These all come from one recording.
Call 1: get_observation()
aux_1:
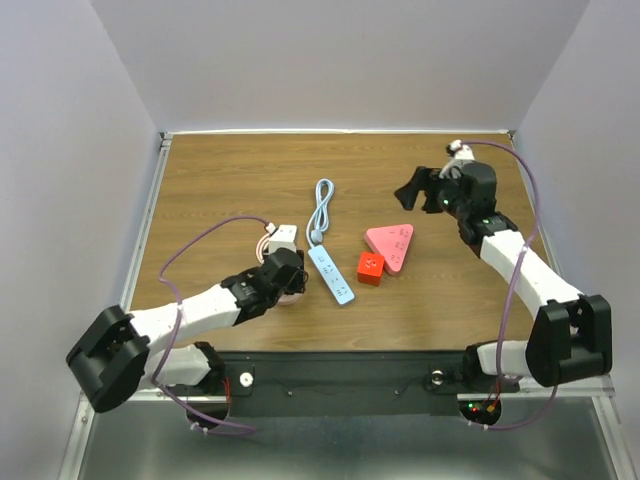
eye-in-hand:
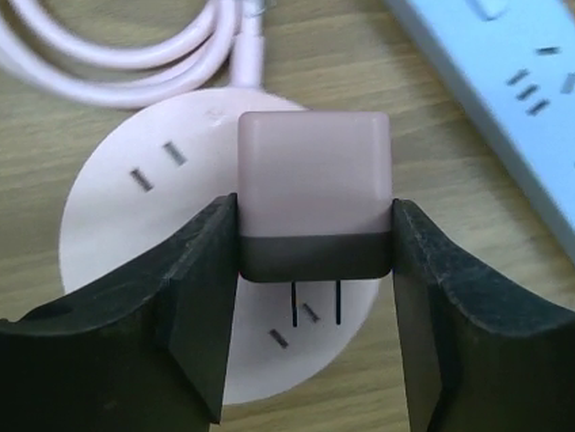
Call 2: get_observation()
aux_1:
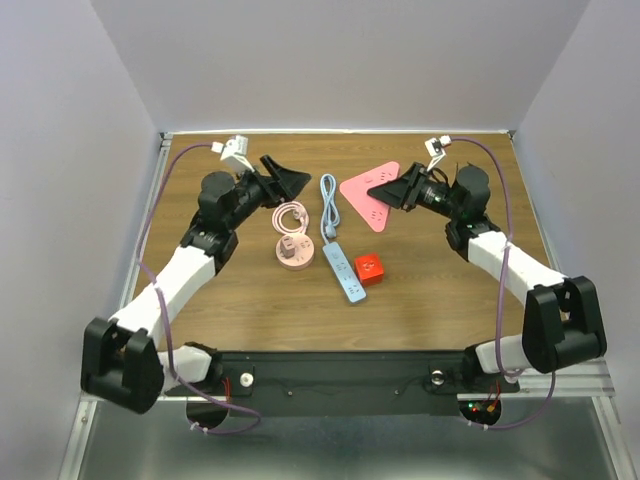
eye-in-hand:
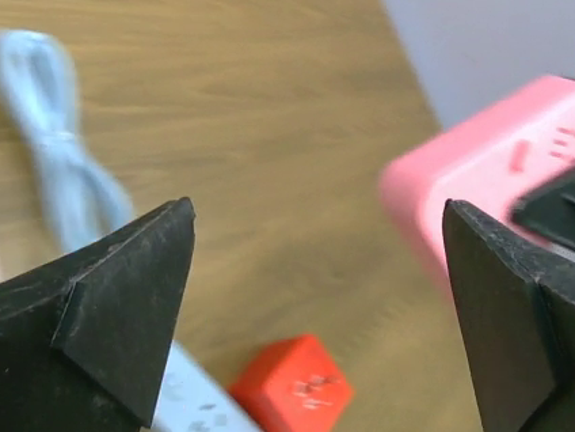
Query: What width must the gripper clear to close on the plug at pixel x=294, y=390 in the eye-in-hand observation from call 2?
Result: Probably around 7.8 cm.
